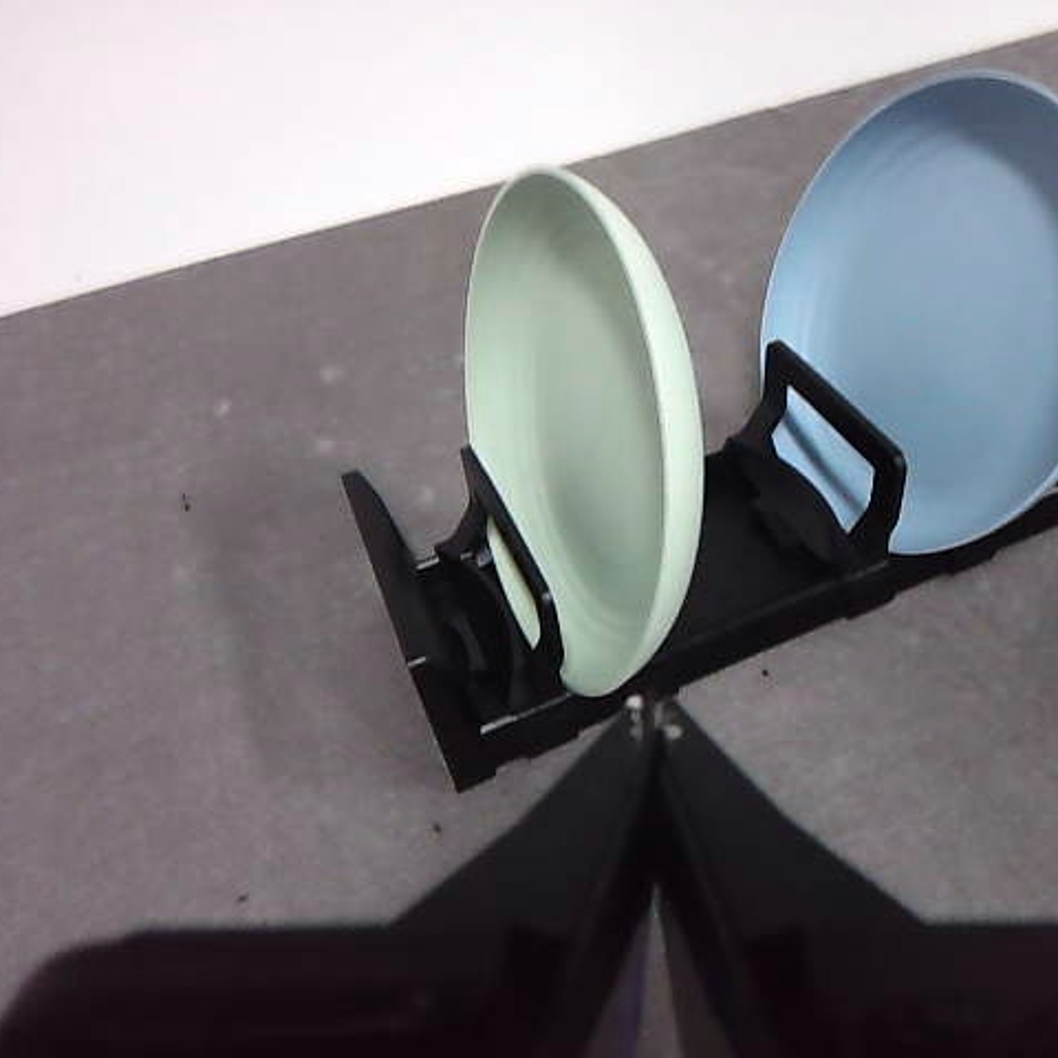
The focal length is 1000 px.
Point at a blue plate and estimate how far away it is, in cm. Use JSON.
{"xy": [953, 276], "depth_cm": 45.2}
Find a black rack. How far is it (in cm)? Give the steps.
Position in the image: (781, 571)
Opposite edges: (792, 350), (883, 603)
Size in the image = √((883 - 792)² + (603 - 350)²) = 269 px
True size ≈ 12.2 cm
Distance = focal length × true size / size in the image = 1000 × 12.2 / 269 = 45.4 cm
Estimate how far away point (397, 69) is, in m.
0.71
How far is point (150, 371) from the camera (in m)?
0.63
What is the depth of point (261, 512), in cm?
52.9
